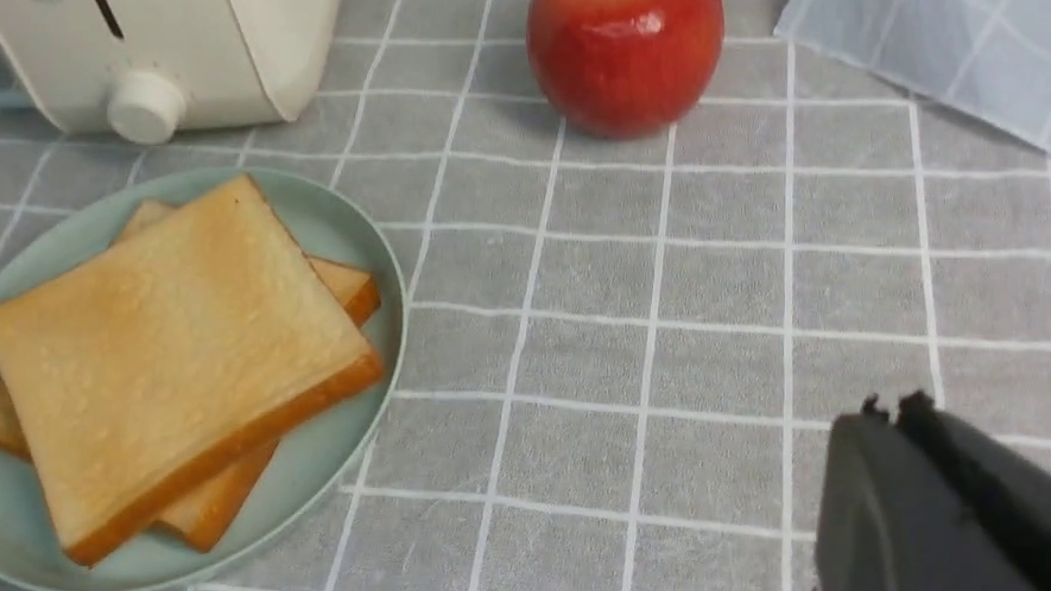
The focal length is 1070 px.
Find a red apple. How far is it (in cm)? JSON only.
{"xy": [625, 8], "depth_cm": 41.8}
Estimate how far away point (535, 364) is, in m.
0.40
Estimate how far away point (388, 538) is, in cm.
36.7
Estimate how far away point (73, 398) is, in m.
0.38
